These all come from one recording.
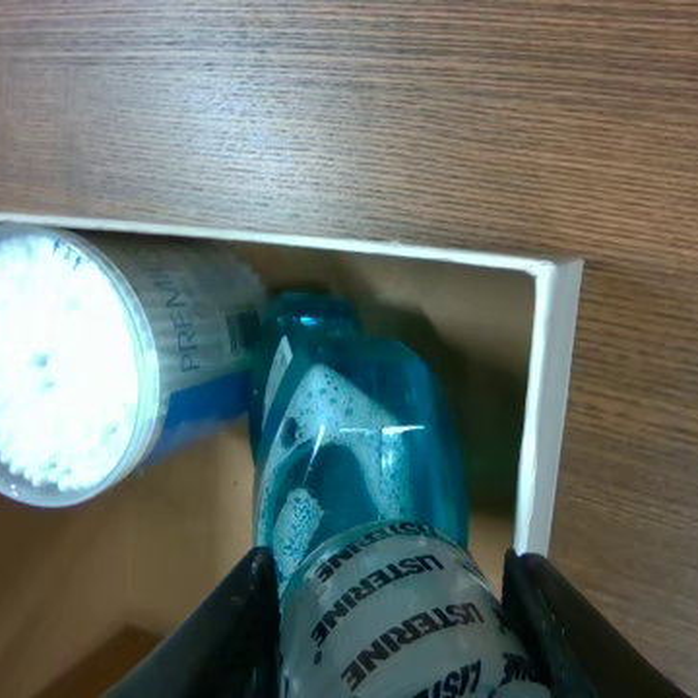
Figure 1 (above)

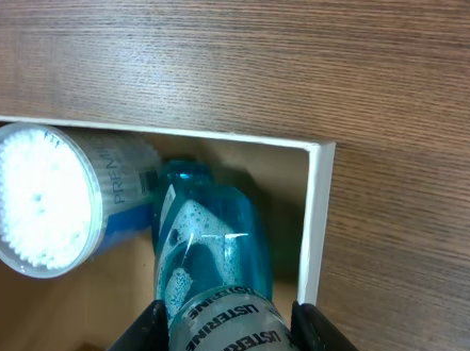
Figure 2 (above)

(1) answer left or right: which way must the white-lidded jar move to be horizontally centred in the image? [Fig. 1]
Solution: right
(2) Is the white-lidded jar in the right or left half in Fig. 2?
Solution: left
